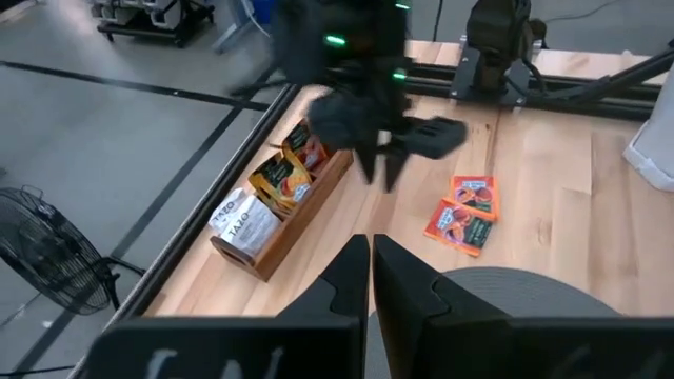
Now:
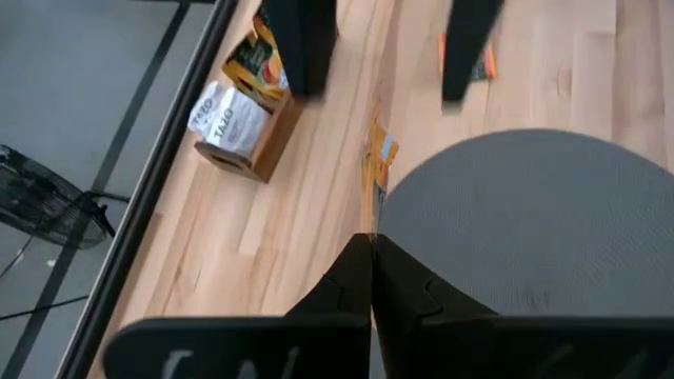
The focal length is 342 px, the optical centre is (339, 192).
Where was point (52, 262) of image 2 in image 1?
[48, 323]
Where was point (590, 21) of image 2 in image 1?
[569, 181]
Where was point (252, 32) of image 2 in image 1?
[279, 152]
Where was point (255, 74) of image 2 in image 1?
[275, 186]
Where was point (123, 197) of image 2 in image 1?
[137, 268]
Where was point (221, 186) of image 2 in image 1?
[225, 278]
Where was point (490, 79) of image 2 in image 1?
[478, 218]
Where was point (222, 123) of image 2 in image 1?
[238, 224]
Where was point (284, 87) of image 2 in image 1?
[298, 200]
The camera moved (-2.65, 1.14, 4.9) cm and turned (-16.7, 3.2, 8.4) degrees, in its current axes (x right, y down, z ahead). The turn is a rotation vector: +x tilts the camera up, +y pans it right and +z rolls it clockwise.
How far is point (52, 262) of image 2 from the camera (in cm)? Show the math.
Match in image 1: (48, 323)
Lens distortion: small
Without the rotation = (48, 323) rotated by (16.7, -3.2, -8.4) degrees = (54, 261)
Parallax in x = 54 - 52 = 2 px, too small to triangulate
Depth by eye ≈ 140.3 cm
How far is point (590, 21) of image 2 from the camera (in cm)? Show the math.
Match in image 1: (569, 181)
Lens distortion: small
Without the rotation = (569, 181) rotated by (16.7, -3.2, -8.4) degrees = (545, 46)
Parallax in x = 545 - 590 = -45 px
Pixels from centre = 545 - 339 = 206 px
Depth = (focal length × move right - pixels from centre × move ahead) / parallax = (342 × (-2.65) - 206 × 4.9) / (-45) = (-906.3 - 1009.4) / (-45) = -1915.7 / (-45) = 42.6 cm
